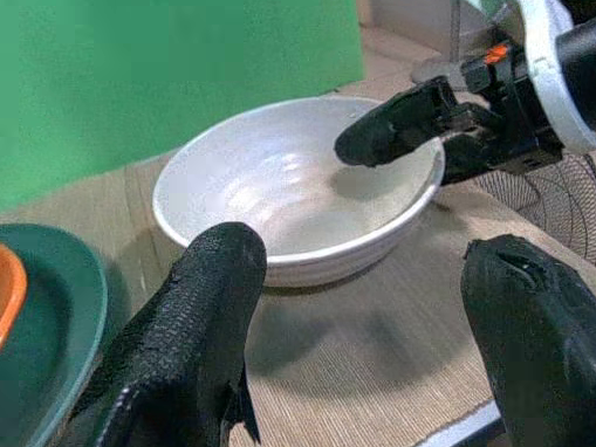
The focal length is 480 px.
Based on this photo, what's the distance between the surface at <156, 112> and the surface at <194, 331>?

36.4 cm

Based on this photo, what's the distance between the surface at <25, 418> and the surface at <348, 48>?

37.3 cm

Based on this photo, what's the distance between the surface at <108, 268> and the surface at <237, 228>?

25.1 cm

